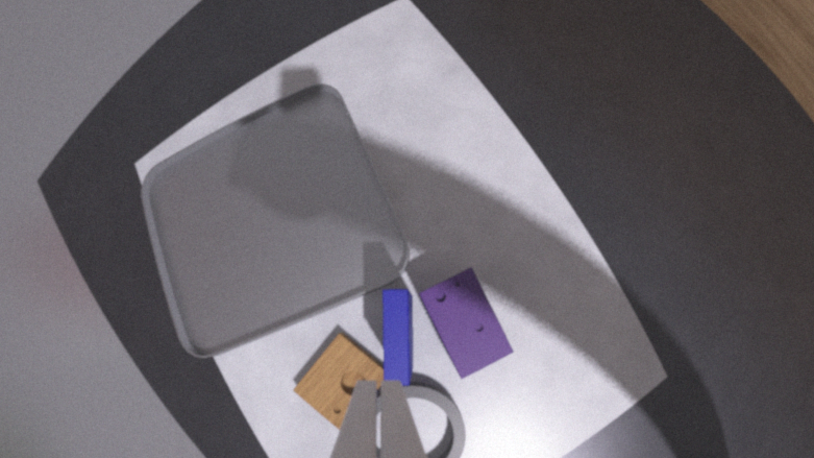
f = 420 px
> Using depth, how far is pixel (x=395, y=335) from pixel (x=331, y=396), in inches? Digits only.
5.0
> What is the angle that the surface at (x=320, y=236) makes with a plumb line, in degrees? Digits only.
90
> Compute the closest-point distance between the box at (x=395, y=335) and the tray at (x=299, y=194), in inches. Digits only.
0.5
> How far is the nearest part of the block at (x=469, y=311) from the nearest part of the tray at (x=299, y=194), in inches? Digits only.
1.0
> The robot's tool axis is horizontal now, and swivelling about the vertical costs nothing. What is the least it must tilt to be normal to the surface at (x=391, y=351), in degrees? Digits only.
90
